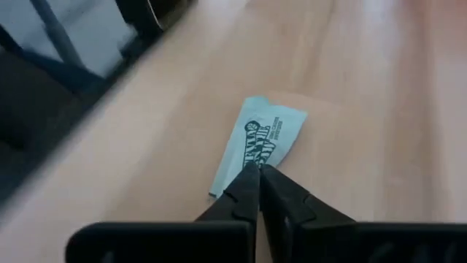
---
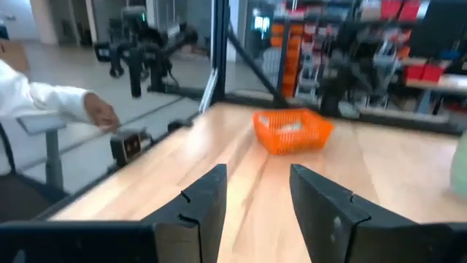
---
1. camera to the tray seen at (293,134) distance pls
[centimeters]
46.7 cm
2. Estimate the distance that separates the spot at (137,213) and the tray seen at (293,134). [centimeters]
30.7 cm
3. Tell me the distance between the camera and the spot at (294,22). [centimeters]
237.9 cm
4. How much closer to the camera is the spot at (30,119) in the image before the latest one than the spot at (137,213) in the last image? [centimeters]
19.1 cm
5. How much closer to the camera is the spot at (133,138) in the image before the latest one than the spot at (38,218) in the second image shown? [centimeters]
18.2 cm
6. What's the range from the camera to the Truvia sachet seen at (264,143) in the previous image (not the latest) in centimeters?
10.6 cm
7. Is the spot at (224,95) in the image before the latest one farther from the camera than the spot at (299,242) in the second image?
nope
